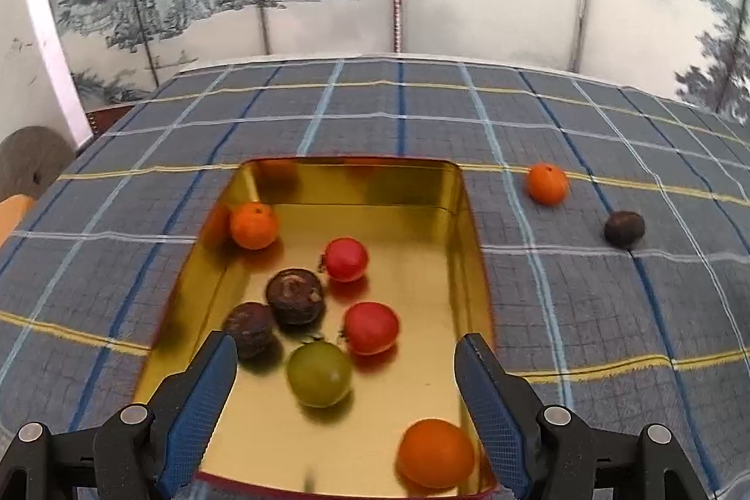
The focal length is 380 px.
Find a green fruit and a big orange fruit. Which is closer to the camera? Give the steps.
Green fruit: pixel (319, 369), depth ≈ 18.6 cm
Big orange fruit: pixel (548, 183), depth ≈ 29.5 cm
Comparison: 18.6 < 29.5
Answer: green fruit
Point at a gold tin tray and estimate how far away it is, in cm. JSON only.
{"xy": [405, 209], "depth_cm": 31.4}
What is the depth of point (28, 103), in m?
1.159
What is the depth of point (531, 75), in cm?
55.1
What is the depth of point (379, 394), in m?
0.205
